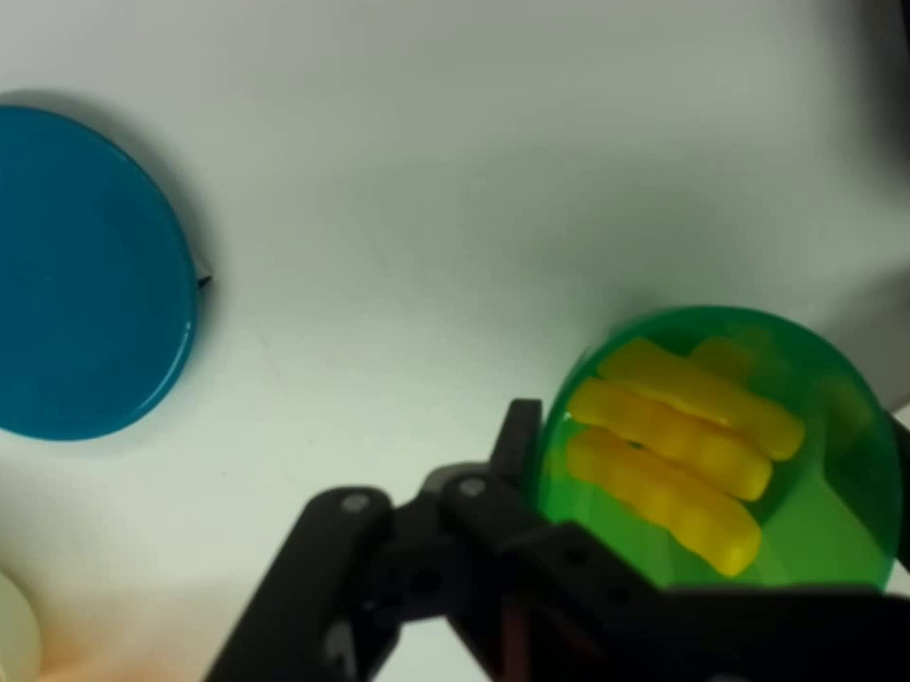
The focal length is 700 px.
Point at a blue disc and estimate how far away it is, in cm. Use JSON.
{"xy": [60, 272], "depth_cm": 20.8}
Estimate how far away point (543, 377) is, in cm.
21.3
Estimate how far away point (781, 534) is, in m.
0.154
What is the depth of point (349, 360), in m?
0.215
